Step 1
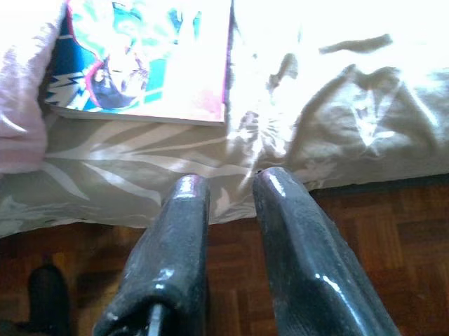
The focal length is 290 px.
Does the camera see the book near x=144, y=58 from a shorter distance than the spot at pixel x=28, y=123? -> No.
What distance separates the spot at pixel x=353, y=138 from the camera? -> 11.3in.
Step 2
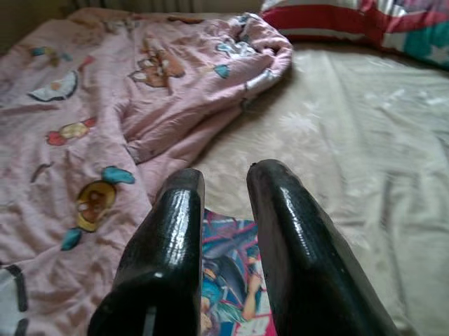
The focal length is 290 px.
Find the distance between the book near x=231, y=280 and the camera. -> 15.0in.
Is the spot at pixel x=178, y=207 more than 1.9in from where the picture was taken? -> Yes.
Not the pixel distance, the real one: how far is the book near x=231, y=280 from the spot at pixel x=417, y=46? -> 35.3in.
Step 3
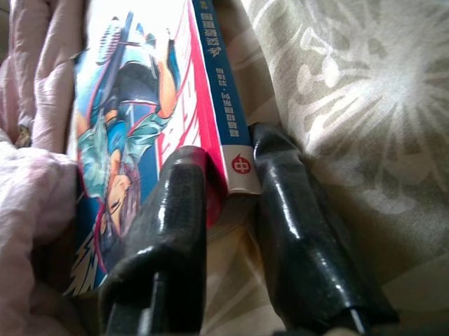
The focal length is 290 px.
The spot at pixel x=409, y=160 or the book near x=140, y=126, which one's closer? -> The spot at pixel x=409, y=160.
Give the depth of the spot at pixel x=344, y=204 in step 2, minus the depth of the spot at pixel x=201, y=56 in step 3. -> 14.4in.
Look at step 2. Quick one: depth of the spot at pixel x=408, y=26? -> 32.7in.
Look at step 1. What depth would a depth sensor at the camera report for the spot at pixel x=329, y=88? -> 10.3in.
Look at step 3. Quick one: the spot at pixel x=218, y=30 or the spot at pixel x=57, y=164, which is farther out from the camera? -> The spot at pixel x=57, y=164.
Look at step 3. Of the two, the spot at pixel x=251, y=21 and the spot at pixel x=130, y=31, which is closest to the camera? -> The spot at pixel x=251, y=21.
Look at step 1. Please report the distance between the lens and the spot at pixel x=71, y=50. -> 9.4in.
